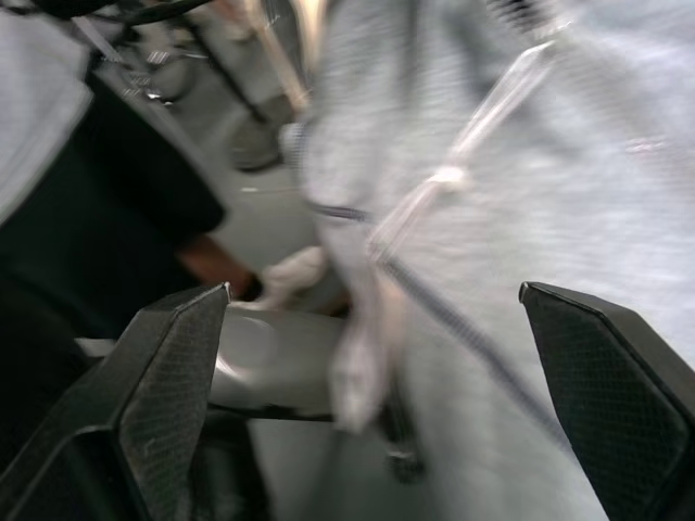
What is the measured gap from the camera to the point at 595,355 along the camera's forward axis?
76mm

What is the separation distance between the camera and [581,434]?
0.266 ft

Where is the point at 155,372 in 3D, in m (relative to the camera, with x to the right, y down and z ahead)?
(-0.029, 0.018, 0.066)

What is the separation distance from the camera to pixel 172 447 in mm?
71

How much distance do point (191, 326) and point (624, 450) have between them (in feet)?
0.26

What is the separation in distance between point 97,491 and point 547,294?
9.1 centimetres

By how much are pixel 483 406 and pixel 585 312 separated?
8.8 cm

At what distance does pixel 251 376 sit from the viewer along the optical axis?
0.35 metres

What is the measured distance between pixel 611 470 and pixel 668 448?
0.02 meters

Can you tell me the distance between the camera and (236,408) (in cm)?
34.7

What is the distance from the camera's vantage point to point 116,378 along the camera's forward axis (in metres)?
0.06

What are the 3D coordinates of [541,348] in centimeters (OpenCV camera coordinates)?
(4.6, 2.1, 9.9)

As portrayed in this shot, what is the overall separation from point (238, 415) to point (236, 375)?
1.37 inches

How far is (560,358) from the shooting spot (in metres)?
0.09

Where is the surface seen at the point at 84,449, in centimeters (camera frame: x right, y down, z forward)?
(-3.4, 2.5, 5.5)

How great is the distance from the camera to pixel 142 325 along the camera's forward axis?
0.07m

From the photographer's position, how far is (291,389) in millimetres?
372
